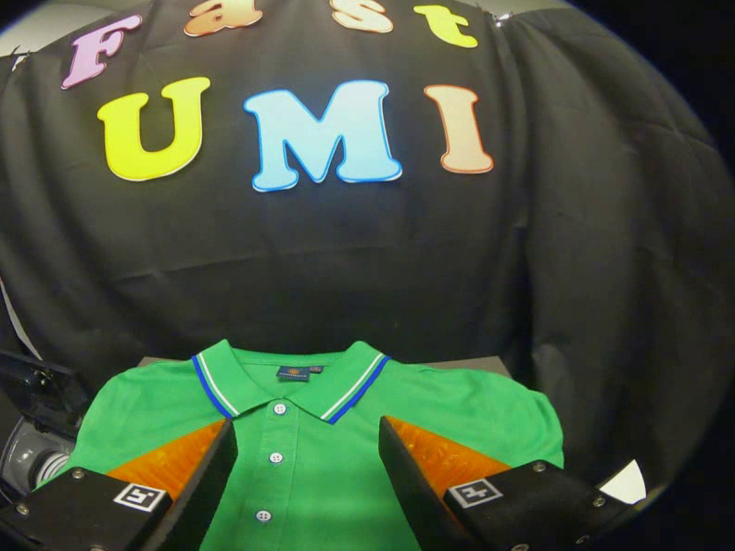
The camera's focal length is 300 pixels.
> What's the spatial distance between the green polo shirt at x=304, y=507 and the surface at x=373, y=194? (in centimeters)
69.6
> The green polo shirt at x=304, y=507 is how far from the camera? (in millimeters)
121
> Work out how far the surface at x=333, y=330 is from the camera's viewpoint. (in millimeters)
798
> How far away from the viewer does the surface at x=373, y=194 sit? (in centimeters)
70.8
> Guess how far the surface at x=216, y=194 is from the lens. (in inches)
25.1
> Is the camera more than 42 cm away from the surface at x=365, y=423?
no
